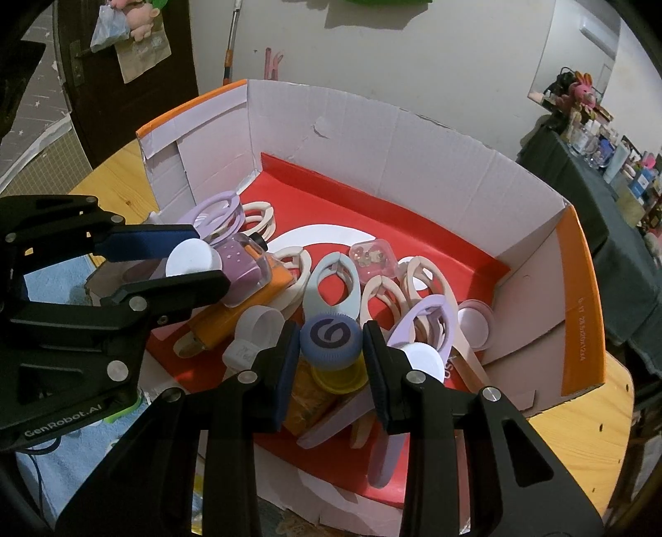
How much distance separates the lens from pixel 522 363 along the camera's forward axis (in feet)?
0.367

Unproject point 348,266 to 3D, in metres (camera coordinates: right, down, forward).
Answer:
(0.014, 0.002, 0.178)

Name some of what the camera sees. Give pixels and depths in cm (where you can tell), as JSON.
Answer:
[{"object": "purple-lidded yellow jar", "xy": [331, 338], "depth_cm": 11.5}, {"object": "blue cloth", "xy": [91, 450]}, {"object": "red floor", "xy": [339, 198], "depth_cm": 22.7}]

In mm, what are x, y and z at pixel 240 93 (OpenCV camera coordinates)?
(-76, -146, 174)

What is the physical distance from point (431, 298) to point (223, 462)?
129 millimetres

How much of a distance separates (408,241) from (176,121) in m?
0.211

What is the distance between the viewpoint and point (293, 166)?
0.224m

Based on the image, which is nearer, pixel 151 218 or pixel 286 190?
pixel 151 218

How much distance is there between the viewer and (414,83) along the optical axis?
0.769 m

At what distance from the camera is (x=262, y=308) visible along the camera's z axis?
0.132 metres

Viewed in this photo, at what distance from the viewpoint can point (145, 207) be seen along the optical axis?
0.236m

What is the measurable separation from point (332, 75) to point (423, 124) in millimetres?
1035

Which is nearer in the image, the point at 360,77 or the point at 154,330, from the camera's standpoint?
the point at 154,330

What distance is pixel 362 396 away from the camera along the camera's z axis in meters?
0.111

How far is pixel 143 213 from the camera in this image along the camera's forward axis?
0.230 meters

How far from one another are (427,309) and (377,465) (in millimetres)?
92

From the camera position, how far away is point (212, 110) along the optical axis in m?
0.160

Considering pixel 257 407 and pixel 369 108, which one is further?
pixel 369 108
